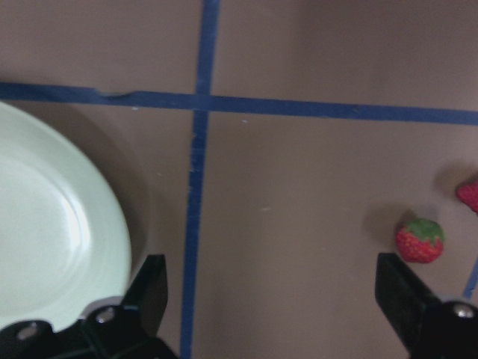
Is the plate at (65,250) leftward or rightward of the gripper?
left
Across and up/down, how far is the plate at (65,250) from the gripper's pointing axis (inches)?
left 5.3 in / down 1.0 in
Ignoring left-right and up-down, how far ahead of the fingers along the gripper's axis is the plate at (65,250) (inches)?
approximately 2.7 in
